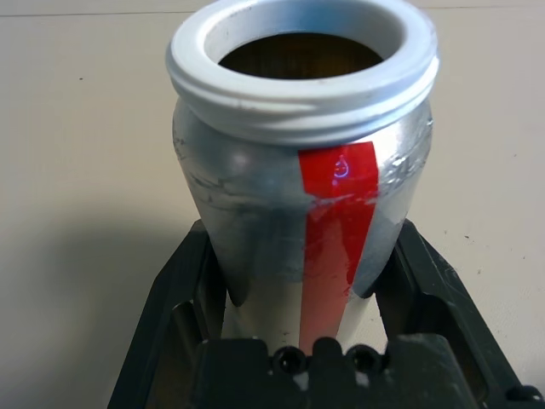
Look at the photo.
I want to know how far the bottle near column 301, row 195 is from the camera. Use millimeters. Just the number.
58

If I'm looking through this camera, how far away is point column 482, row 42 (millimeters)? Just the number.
328

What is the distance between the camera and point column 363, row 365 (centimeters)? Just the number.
6.0

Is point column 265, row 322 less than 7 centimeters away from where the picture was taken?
no

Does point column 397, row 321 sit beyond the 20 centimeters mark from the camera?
no

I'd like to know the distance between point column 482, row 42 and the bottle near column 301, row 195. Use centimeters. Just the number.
37.3

